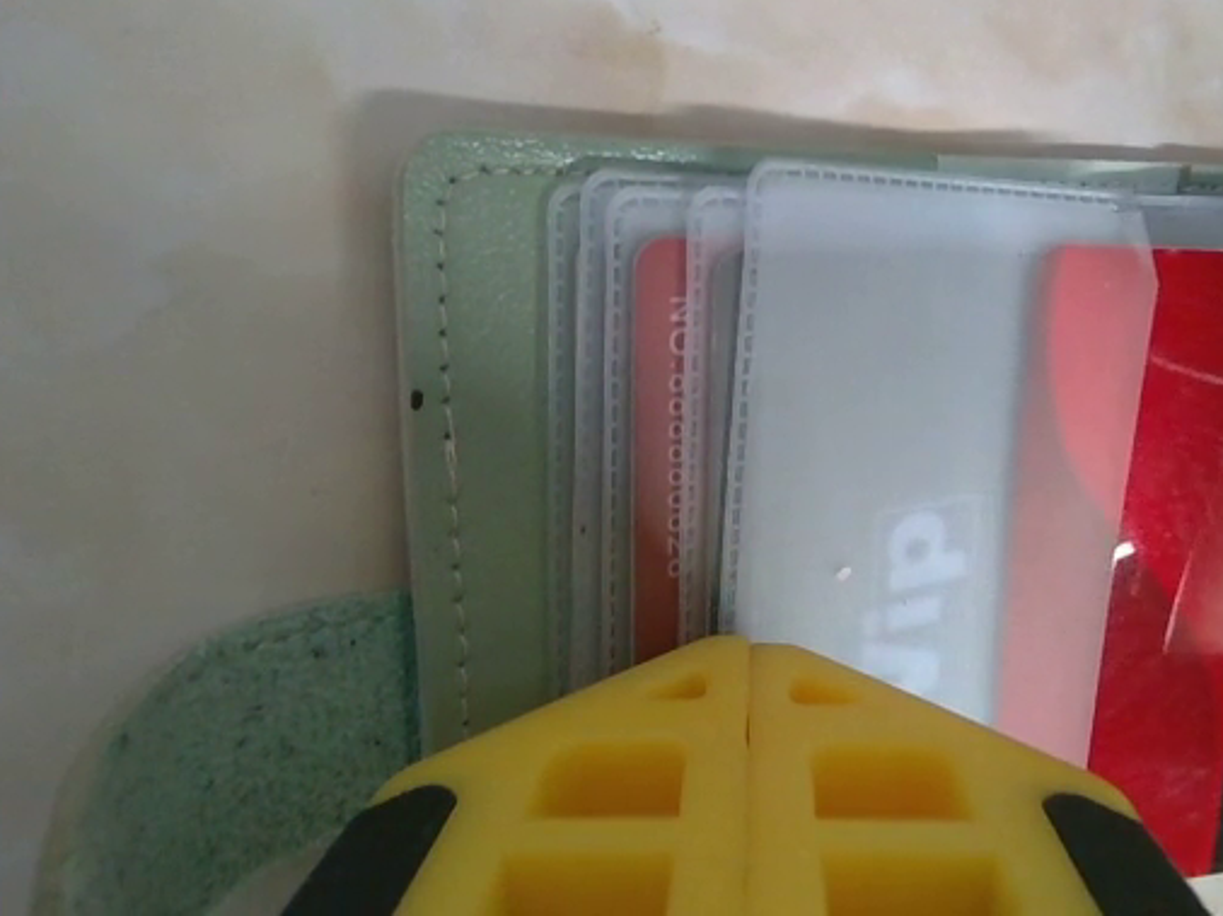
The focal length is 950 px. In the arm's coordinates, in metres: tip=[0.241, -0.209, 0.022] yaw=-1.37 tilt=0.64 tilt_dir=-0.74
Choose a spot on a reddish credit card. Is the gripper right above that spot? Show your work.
Reddish credit card: at (656, 407)
Where the gripper would land: (698, 653)
Error right in the image ~ -0.008 m
Error up in the image ~ 0.029 m
Image right, in the arm's axes = (cos(yaw), sin(yaw)) = (cos(-1.37), sin(-1.37)) = (0.199, -0.980)
Image up, in the arm's axes = (-sin(yaw), cos(yaw)) = (0.980, 0.199)
Move = error right * image right + error up * image up = -0.008 * (0.199, -0.980) + 0.029 * (0.980, 0.199) = (0.027, 0.014) m
Goal = tip + move = (0.241, -0.209) + (0.027, 0.014) = (0.268, -0.195) m
Distance to move = sqrt(0.027**2 + 0.014**2) = 0.030 m
Lined up (within 0.02 m)? 0.030 >= 0.02, so no
